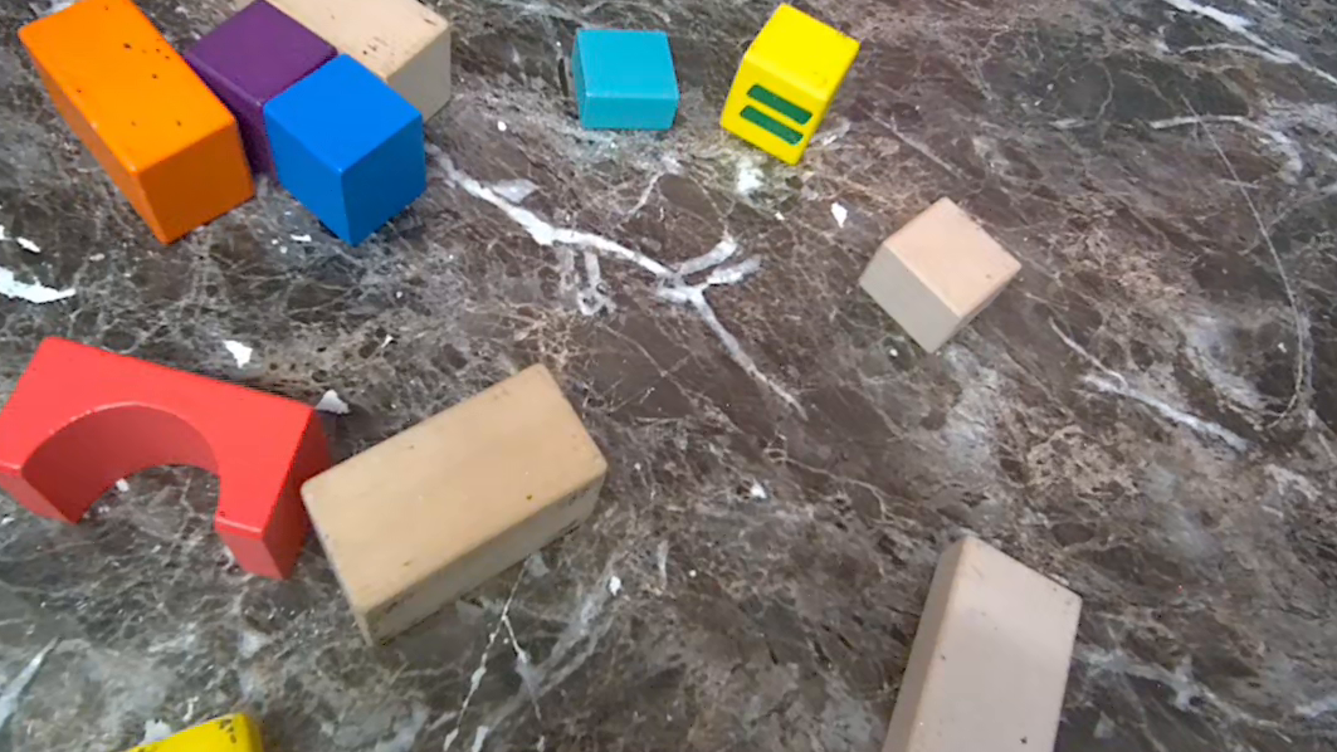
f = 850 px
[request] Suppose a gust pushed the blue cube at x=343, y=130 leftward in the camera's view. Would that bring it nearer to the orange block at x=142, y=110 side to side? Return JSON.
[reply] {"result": "yes"}
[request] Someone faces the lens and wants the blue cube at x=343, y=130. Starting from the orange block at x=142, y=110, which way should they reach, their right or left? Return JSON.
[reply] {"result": "left"}
